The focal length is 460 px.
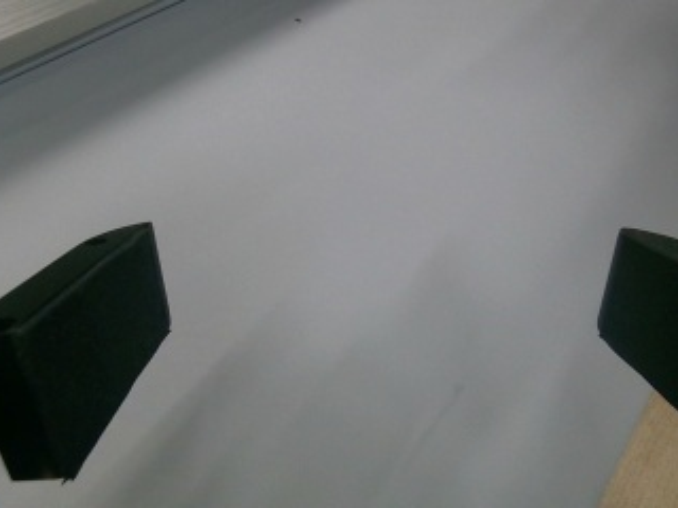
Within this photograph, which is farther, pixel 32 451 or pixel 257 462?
pixel 257 462

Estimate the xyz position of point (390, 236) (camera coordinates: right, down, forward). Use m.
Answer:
(0.018, -0.006, 0.155)

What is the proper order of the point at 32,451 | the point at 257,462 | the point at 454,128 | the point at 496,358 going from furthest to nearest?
1. the point at 454,128
2. the point at 496,358
3. the point at 257,462
4. the point at 32,451

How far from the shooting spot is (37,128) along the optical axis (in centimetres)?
16.4

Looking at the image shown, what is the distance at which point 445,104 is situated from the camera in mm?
193

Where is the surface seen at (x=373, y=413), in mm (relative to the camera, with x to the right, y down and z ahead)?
(9, 43, 123)

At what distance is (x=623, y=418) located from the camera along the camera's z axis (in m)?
0.129

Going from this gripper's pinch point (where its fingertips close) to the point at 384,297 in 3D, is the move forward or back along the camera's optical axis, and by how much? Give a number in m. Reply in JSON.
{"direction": "forward", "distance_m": 0.031}

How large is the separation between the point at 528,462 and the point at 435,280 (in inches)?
2.26

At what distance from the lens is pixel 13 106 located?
16.8 cm

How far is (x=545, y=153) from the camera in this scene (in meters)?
0.183

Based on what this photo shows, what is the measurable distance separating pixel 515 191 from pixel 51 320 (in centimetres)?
15.4

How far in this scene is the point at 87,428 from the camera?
0.235ft

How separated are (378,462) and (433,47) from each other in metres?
0.181

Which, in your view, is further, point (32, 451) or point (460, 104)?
point (460, 104)

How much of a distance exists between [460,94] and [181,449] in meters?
0.171

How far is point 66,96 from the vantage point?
0.174m

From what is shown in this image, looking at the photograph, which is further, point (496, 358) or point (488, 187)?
point (488, 187)

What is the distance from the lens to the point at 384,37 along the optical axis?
214 mm

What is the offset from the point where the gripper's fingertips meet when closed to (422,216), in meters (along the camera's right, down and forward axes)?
(0.016, -0.015, 0.049)

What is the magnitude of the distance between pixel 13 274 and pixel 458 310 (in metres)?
0.132

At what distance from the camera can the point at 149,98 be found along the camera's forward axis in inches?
6.99

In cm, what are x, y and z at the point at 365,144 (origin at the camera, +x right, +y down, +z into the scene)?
(1.0, -4.2, 17.5)

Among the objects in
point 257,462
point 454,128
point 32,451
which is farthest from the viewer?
point 454,128

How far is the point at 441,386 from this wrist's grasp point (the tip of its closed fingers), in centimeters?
4.3

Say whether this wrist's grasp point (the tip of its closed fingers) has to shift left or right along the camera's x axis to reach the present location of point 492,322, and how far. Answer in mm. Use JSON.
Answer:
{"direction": "right", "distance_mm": 35}
